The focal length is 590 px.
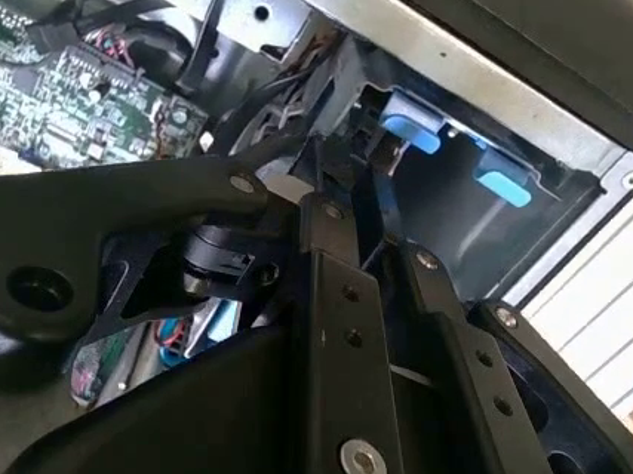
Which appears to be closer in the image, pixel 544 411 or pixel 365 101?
pixel 544 411

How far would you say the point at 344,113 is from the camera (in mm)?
152

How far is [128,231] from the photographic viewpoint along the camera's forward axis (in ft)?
0.282

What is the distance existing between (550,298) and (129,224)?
357 millimetres

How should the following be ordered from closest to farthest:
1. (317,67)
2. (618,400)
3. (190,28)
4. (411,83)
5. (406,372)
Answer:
(406,372) < (411,83) < (317,67) < (190,28) < (618,400)

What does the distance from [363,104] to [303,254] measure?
0.222 ft

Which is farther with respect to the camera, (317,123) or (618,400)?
(618,400)

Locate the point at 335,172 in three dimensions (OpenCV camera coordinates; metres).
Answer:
(0.005, -0.015, 0.136)

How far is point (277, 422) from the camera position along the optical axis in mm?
74

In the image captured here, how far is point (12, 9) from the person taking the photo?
0.263 m

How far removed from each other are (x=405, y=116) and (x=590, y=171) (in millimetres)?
49

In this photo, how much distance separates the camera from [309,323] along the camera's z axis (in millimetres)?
82

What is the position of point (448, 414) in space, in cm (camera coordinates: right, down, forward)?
(1.9, 2.5, 8.5)

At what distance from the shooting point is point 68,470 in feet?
0.188

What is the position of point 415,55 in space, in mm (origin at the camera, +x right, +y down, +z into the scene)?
(22, -41, 129)

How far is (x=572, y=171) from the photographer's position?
0.159 meters

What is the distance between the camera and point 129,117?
29.2cm

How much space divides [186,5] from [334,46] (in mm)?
51

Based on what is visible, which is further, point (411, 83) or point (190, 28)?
point (190, 28)

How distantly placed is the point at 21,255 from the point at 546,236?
0.140 metres

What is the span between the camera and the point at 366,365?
0.261 ft

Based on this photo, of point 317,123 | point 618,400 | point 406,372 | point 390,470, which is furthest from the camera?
point 618,400

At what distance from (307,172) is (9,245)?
7.4 centimetres
